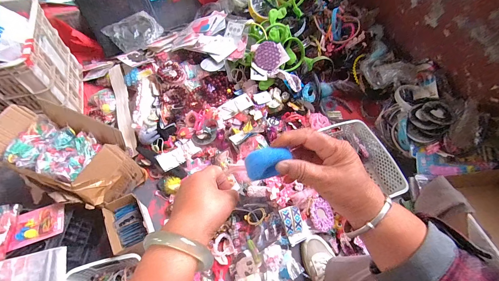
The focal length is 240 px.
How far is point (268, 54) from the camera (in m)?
0.882
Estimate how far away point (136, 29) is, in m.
0.993
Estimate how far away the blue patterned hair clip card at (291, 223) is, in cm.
72.6
